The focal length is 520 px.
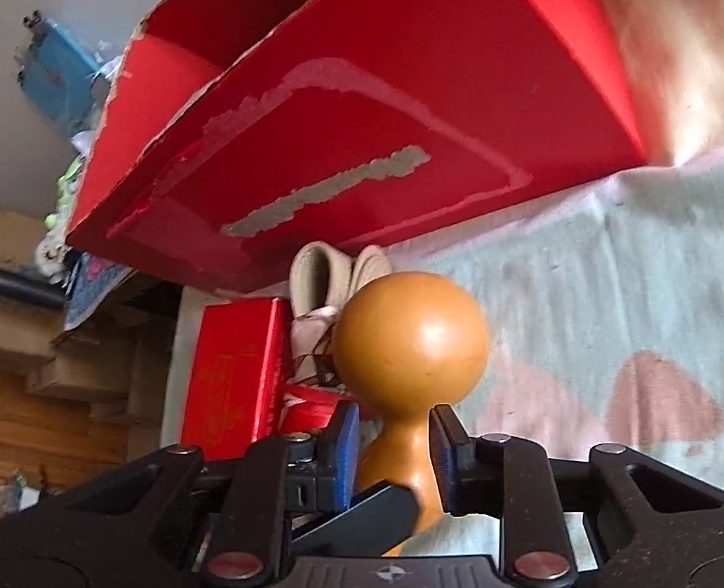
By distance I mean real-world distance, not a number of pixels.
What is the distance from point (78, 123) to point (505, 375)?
101.5cm

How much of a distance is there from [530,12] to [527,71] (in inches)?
0.91

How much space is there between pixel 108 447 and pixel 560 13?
9.004ft

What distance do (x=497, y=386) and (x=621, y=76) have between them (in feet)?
0.431

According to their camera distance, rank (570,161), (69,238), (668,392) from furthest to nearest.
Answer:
(69,238) > (570,161) > (668,392)

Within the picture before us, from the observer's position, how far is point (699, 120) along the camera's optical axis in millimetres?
155

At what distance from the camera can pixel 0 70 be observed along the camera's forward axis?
865mm

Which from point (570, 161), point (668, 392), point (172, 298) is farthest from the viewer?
point (172, 298)

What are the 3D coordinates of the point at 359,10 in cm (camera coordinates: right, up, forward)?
(-0.1, 7.1, 11.9)

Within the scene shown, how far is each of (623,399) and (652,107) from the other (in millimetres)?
111

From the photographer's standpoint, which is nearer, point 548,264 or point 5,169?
point 548,264

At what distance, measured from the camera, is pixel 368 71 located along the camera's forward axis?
140 millimetres

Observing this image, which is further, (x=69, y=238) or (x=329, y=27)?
(x=69, y=238)

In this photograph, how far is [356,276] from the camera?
228 mm

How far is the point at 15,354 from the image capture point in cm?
108.9

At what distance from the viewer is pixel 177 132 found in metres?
0.171

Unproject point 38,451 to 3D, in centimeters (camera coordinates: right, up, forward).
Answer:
(-156.6, -75.7, 209.1)

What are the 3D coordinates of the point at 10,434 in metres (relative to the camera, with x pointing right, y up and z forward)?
(-1.683, -0.672, 2.024)

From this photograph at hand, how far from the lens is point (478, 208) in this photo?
21.4 cm

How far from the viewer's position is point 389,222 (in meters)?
0.233

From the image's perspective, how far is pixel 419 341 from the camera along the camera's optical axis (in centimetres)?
16.7

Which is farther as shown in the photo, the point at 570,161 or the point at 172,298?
the point at 172,298

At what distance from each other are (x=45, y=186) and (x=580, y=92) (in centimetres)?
160.2
